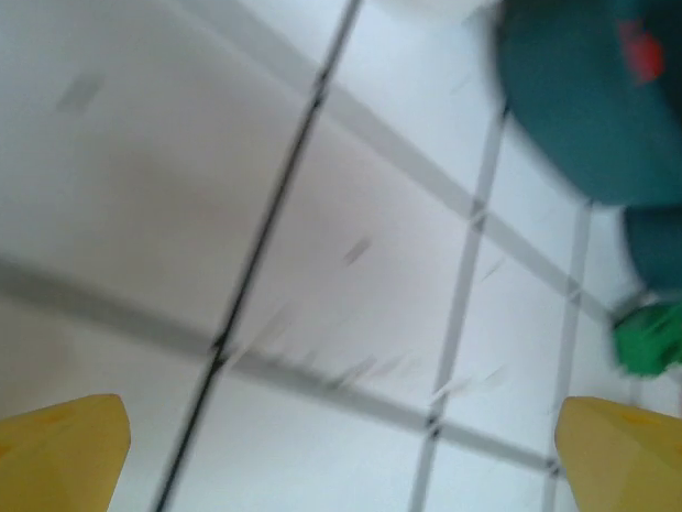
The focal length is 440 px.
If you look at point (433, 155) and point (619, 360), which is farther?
point (619, 360)

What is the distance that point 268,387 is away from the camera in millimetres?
136

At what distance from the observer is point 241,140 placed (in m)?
0.14

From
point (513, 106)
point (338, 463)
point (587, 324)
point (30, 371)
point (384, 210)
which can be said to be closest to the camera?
point (30, 371)

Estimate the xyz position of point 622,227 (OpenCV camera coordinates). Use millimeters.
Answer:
(202, -21, 313)

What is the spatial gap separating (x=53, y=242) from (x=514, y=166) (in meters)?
0.21

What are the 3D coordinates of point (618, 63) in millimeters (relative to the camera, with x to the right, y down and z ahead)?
(113, -78, 177)

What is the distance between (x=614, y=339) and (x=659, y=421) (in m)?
0.24

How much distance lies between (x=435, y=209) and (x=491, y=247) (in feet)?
0.14

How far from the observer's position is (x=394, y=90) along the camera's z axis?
184 millimetres

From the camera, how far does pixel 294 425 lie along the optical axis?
0.14 meters

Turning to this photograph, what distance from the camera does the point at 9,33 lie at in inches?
4.10

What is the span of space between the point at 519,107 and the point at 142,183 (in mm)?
188

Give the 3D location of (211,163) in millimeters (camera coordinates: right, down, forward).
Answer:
(-39, -28, 132)

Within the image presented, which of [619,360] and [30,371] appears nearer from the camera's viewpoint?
[30,371]

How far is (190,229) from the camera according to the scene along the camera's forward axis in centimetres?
12.6

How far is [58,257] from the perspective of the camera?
0.11m

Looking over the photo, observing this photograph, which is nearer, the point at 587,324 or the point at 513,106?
the point at 513,106

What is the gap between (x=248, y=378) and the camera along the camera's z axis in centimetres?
13.2

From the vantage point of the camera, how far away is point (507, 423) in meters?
0.21

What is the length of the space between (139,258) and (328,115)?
0.279 feet

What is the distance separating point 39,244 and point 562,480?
0.863ft

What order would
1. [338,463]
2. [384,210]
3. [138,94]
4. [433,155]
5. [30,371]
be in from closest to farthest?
[30,371] → [138,94] → [338,463] → [384,210] → [433,155]
